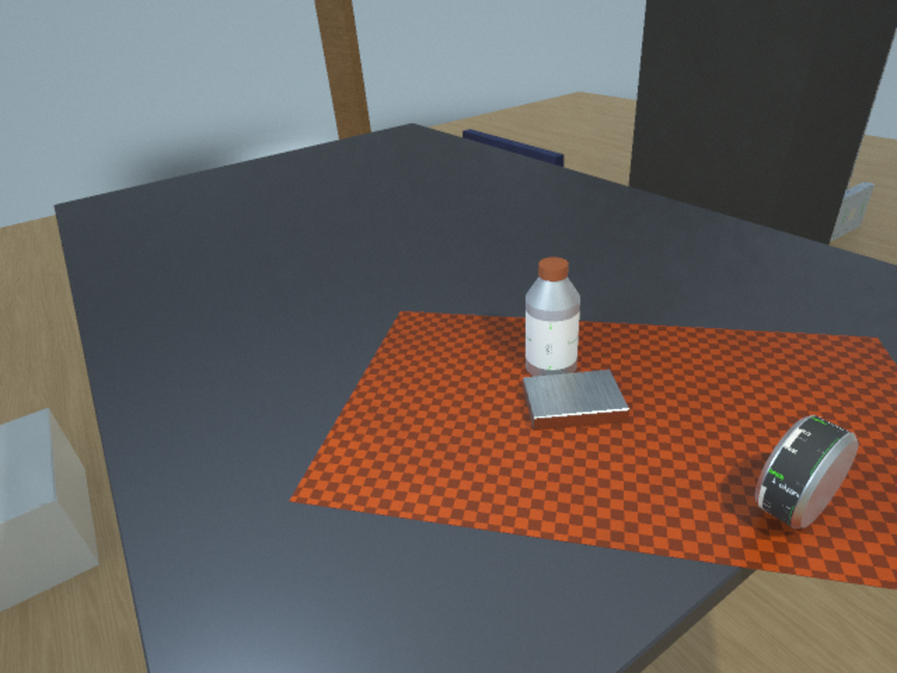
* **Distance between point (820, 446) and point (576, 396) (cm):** 21.8
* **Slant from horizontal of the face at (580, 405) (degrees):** 1
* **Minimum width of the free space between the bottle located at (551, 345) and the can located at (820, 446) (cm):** 22.5
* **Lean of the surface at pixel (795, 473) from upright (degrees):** 36
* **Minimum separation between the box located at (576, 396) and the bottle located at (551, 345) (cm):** 1.1
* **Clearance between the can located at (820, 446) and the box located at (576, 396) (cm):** 13.5
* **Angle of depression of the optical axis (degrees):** 33
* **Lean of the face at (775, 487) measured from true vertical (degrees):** 12
